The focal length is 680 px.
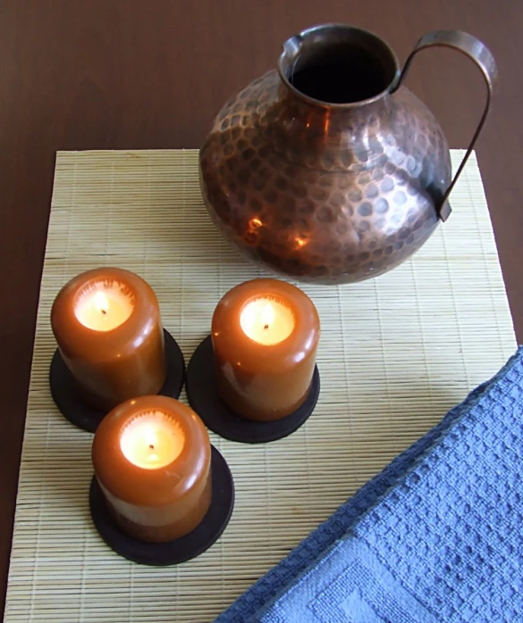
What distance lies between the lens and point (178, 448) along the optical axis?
0.40 metres

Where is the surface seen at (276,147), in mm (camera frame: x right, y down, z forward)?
(10, -107, 446)

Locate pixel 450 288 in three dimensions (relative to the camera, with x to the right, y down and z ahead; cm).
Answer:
(15, -2, 56)

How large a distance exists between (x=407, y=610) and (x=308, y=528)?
0.11 meters

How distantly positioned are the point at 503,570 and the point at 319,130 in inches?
11.0

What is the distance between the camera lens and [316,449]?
489mm

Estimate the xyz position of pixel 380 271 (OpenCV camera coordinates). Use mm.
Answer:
(85, -28, 486)

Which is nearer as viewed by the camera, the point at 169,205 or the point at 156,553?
the point at 156,553

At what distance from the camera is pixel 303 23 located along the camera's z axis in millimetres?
714

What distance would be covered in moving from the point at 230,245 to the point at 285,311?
0.08m

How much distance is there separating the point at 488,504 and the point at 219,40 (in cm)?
53

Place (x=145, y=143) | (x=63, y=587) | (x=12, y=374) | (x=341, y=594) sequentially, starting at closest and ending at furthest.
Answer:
(x=341, y=594) < (x=63, y=587) < (x=12, y=374) < (x=145, y=143)

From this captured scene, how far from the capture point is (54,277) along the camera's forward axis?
1.81 feet

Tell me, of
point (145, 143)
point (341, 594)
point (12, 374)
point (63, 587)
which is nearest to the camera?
point (341, 594)

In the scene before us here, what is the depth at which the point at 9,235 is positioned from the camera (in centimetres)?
58

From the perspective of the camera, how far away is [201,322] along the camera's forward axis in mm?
534

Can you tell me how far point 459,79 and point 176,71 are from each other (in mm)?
288

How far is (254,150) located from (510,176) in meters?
0.30

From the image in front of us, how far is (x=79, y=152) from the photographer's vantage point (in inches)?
24.0

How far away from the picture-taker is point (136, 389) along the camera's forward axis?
47 centimetres

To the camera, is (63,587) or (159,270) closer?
(63,587)

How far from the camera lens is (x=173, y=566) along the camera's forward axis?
0.44m

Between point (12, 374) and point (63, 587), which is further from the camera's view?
point (12, 374)
